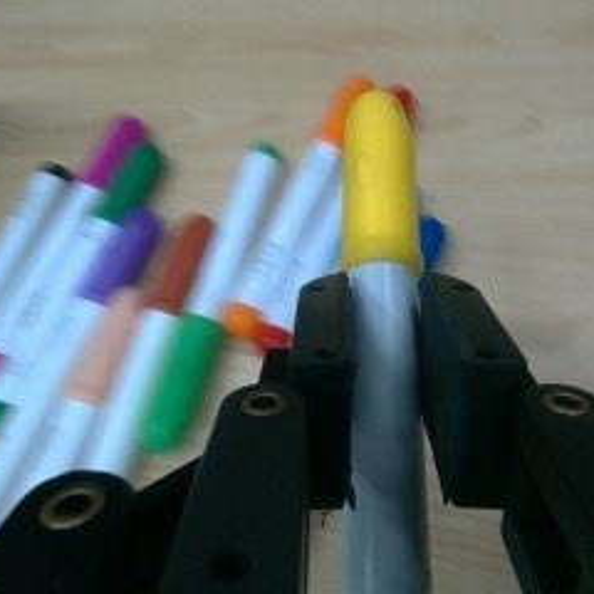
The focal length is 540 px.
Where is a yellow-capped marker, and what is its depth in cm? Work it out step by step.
Pixel: (377, 186)
Opposite edges: (345, 181), (414, 181)
Size in pixels = 414 − 345 = 69 px
Physical size ≈ 1.6 cm
Distance from the camera = focal length × physical size / size in pixels = 540 × 1.6 / 69 = 12.5 cm
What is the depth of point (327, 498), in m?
0.08
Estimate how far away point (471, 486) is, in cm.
7.9
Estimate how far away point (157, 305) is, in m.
0.20
